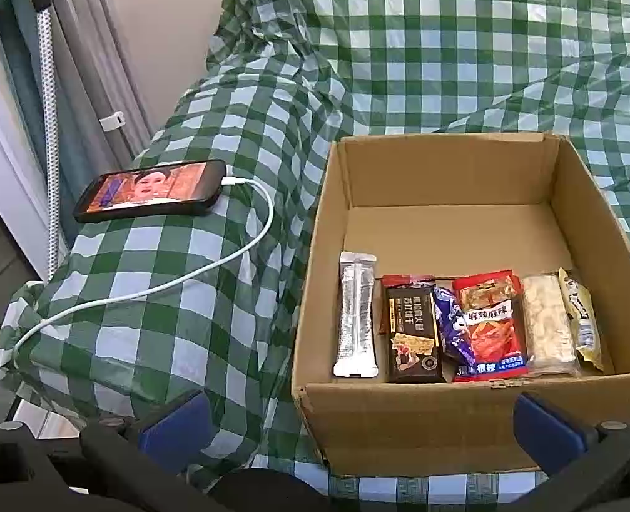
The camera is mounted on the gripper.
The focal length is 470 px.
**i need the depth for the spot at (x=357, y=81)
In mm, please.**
752

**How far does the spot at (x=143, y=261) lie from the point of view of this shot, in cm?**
38.2

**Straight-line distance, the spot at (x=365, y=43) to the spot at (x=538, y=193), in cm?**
39.0

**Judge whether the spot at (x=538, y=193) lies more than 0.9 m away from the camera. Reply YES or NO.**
NO.

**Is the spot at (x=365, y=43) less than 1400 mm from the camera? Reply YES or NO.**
YES.

